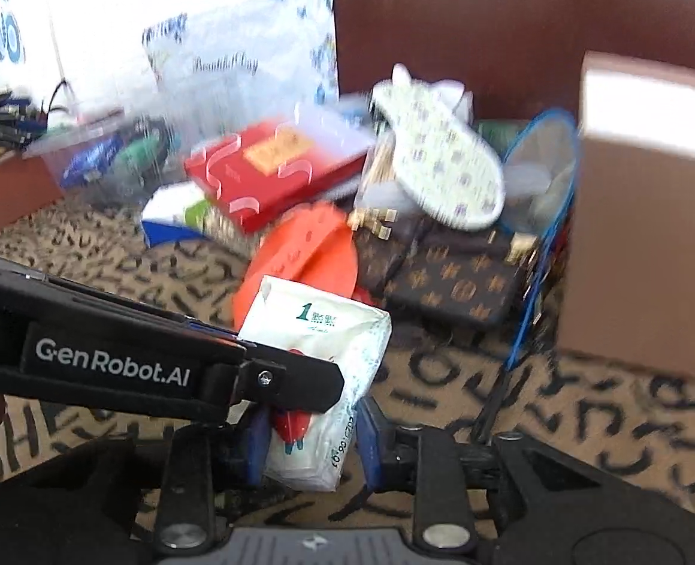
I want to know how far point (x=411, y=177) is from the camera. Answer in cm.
approximately 28.8 cm
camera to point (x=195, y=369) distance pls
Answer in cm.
approximately 8.2 cm
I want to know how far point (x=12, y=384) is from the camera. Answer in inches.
approximately 2.1 in
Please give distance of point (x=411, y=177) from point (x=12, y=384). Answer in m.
approximately 0.267 m
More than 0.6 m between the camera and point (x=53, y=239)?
nope
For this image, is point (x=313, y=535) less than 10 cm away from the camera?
yep
